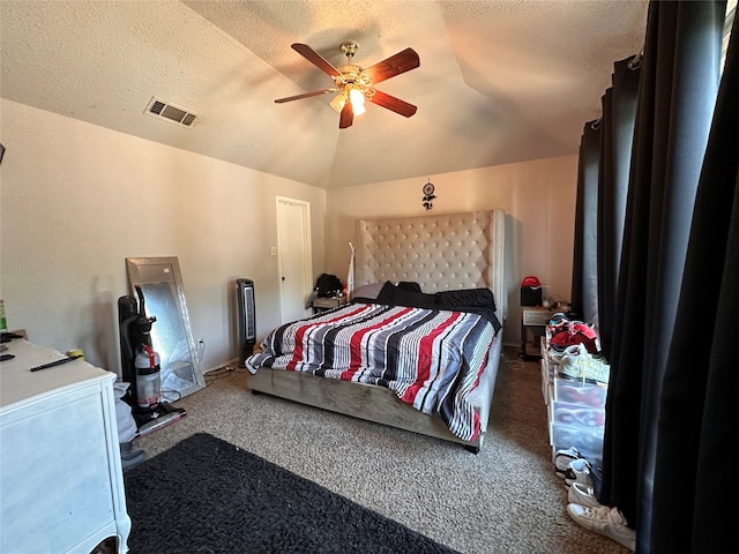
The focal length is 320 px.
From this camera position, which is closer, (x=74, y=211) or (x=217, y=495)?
(x=217, y=495)

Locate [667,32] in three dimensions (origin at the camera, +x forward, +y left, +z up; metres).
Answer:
(1.19, -1.12, 0.92)

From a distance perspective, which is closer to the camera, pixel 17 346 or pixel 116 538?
pixel 116 538

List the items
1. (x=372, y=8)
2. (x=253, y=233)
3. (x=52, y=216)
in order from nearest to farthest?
1. (x=372, y=8)
2. (x=52, y=216)
3. (x=253, y=233)

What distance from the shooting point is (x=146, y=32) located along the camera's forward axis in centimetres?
224

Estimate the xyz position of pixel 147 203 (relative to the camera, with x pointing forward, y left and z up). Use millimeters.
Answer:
(3105, 2175, 717)

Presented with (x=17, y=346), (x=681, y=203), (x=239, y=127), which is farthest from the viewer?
(x=239, y=127)

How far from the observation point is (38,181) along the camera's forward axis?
2418mm

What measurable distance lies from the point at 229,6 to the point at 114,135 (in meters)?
1.60

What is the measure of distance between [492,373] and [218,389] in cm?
266

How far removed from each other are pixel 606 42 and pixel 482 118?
1.83 metres

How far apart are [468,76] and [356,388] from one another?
2.89 m

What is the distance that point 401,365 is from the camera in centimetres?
239

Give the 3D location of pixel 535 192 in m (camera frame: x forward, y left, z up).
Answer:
(4.08, -2.13, 1.09)

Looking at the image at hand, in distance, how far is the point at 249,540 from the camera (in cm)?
156

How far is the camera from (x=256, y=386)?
9.86 feet

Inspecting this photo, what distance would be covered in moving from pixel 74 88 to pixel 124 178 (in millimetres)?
743

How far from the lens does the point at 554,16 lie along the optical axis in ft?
5.58

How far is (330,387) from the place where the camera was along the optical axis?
2.60 meters

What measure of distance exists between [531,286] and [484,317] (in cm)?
101

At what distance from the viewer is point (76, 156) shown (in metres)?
2.62

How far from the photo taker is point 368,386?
2439 millimetres

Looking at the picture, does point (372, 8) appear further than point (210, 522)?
Yes
